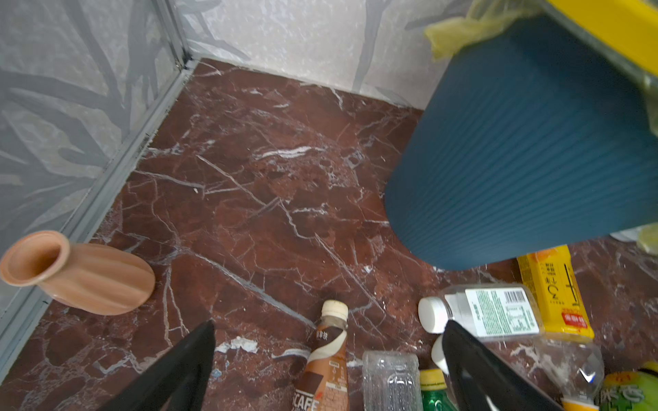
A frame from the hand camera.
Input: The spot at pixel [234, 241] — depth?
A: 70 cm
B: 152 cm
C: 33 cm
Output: C: 33 cm
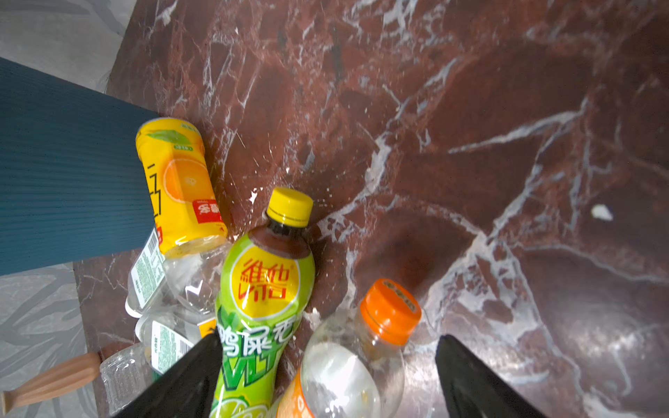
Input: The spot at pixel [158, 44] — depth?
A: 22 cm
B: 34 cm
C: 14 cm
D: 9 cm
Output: B: 34 cm
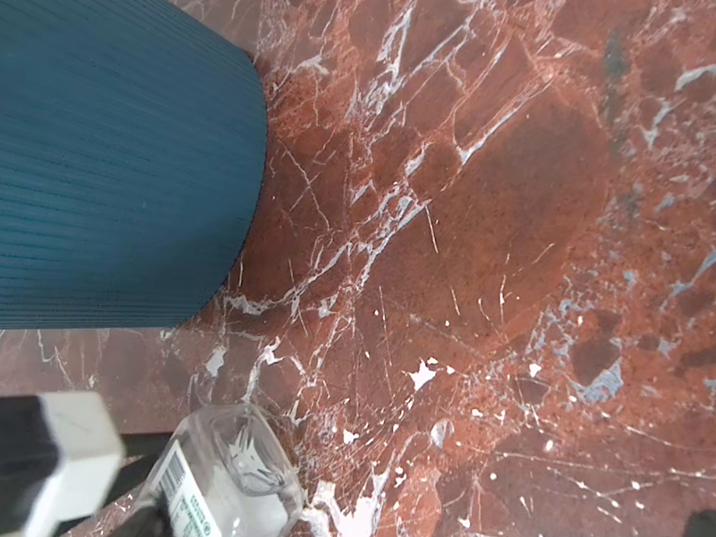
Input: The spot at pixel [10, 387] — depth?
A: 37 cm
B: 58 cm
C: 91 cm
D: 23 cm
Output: B: 58 cm
